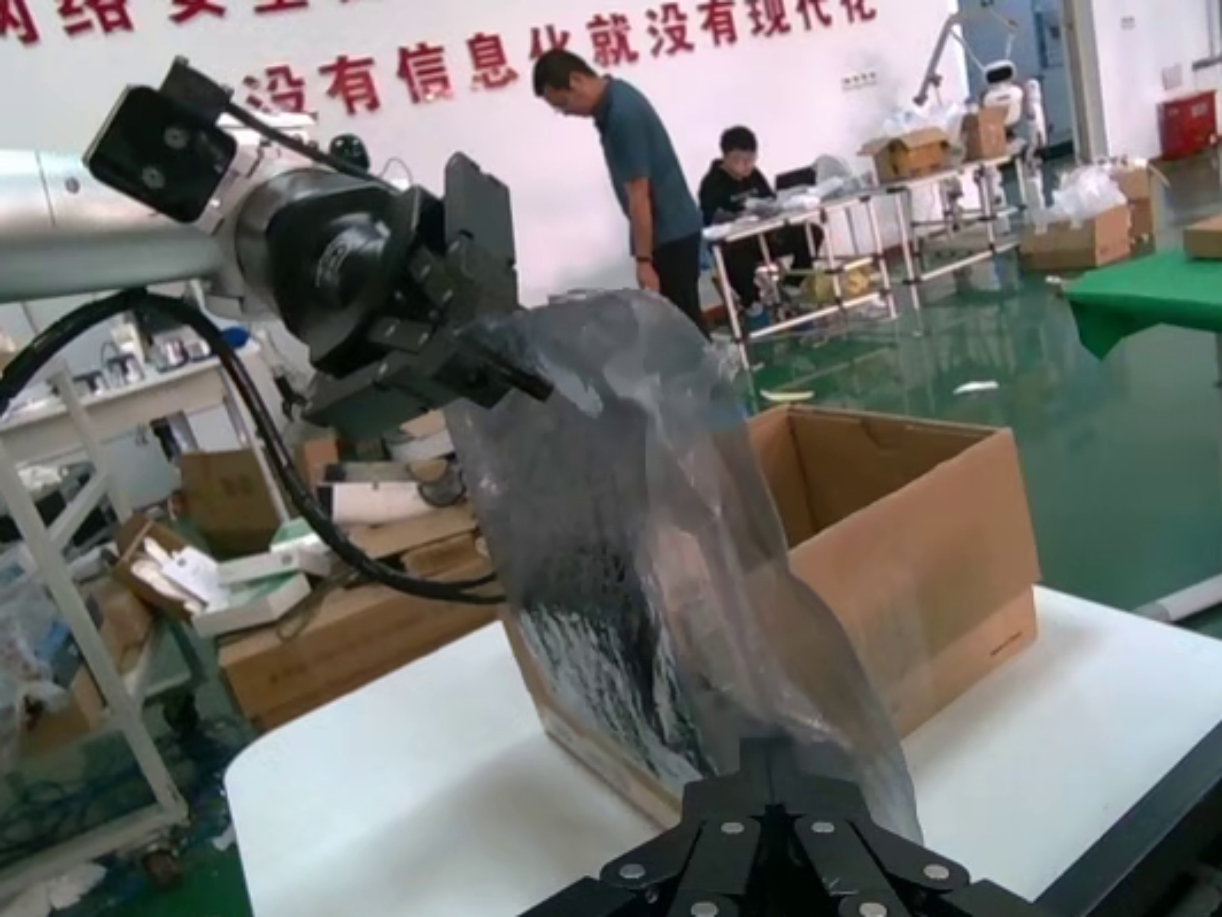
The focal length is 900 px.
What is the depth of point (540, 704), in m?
0.677
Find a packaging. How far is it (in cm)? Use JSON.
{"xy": [913, 155], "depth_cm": 474.7}
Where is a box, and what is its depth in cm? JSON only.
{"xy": [1066, 247], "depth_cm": 466.1}
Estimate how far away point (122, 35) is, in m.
4.104
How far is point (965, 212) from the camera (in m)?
5.348
